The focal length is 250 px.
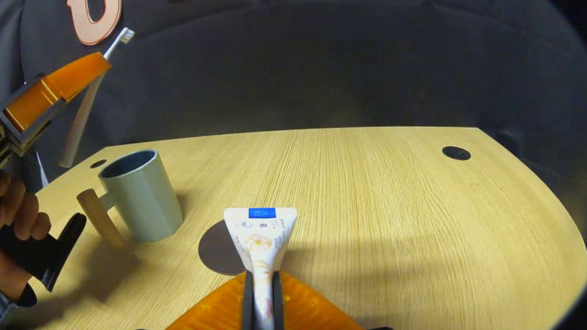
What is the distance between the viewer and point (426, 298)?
0.141m

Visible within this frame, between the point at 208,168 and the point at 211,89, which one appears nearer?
the point at 208,168

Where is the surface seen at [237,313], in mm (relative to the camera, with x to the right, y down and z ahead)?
(-23, 77, 88)

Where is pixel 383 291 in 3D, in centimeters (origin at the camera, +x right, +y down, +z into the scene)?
(7.6, 11.1, 15.8)

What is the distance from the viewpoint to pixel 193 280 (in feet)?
0.602

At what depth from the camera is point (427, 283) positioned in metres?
0.154

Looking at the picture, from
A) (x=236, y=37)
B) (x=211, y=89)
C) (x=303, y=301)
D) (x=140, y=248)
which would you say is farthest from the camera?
(x=211, y=89)

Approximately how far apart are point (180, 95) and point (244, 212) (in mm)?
460

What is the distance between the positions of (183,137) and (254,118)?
209 mm

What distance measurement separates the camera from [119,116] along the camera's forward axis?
558mm

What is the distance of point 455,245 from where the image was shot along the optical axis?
0.182 metres

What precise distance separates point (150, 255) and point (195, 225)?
0.220ft

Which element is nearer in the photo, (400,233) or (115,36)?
(400,233)

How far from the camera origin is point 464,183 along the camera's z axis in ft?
0.866

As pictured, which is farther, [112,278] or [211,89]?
[211,89]

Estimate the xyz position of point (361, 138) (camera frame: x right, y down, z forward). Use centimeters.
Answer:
(12.4, -5.4, 42.4)

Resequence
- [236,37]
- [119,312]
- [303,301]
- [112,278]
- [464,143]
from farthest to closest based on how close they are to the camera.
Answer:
[236,37] > [464,143] > [112,278] > [119,312] > [303,301]

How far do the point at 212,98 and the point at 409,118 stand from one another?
0.415 metres

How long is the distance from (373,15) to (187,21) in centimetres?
35.6

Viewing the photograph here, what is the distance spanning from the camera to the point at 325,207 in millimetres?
265

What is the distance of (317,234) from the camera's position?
228 mm

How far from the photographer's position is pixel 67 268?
0.575 ft

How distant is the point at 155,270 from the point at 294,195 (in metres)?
0.188
